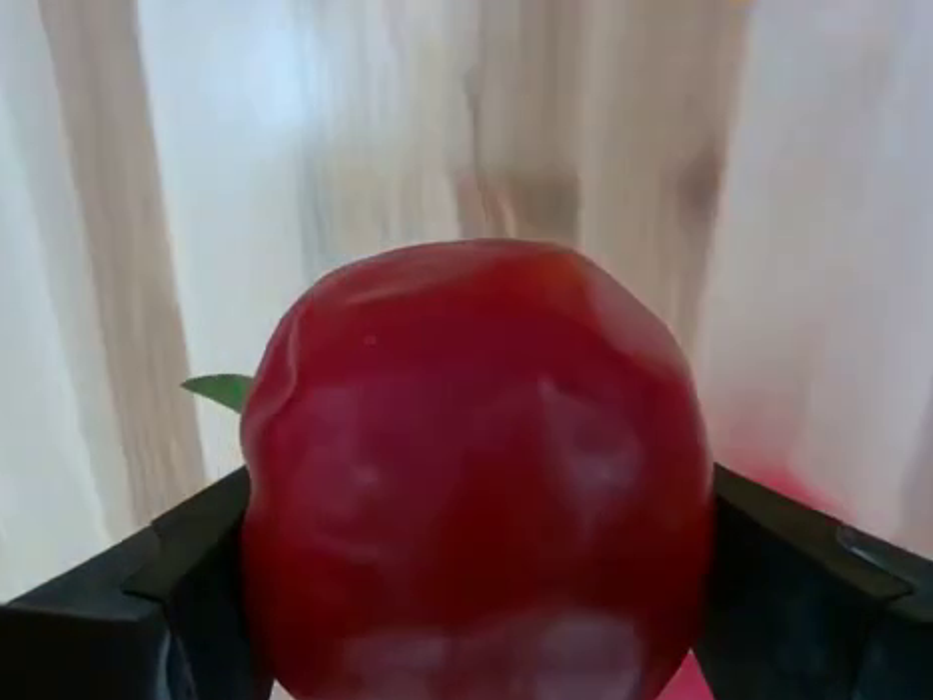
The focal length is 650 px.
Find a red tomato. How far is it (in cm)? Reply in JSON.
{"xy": [478, 531], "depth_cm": 7.0}
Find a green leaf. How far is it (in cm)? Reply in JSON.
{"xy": [224, 387], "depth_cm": 23.2}
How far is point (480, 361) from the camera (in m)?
0.070
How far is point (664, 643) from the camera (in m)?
0.077
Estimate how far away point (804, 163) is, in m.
0.198
